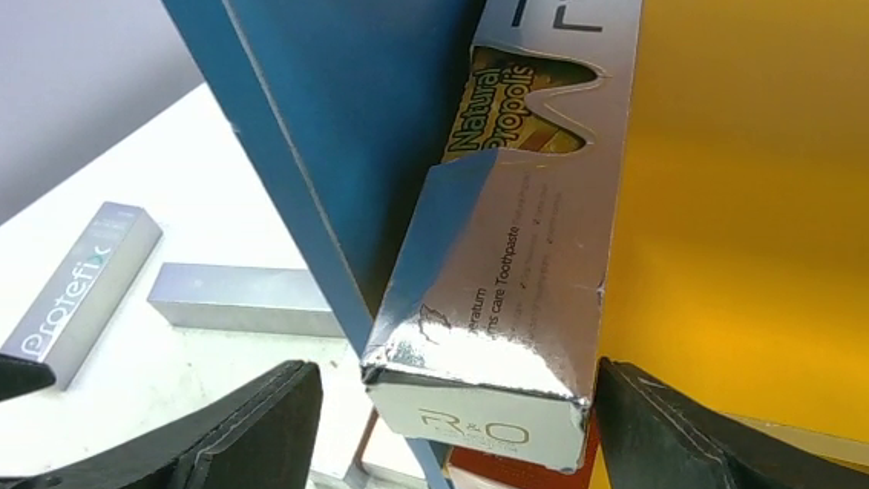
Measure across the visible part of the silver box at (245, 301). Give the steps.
Actual size ≈ 5.4 cm
Edges: (244, 332), (248, 267)
Apparent size = √((248 - 244)² + (332 - 267)²) = 65 px
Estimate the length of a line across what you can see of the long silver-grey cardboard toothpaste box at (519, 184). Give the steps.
Actual size ≈ 4.4 cm
Edges: (430, 173), (617, 198)
Apparent size = √((617 - 430)² + (198 - 173)²) = 189 px
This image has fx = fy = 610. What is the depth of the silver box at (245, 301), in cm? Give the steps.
Distance from the camera = focal length · actual size / apparent size = 610 · 5.4 / 65 = 50.7 cm
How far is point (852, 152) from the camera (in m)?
0.184
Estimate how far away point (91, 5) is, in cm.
60.9
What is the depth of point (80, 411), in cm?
47.9
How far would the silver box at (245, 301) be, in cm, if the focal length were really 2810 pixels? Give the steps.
Distance from the camera = focal length · actual size / apparent size = 2810 · 5.4 / 65 = 233.4 cm
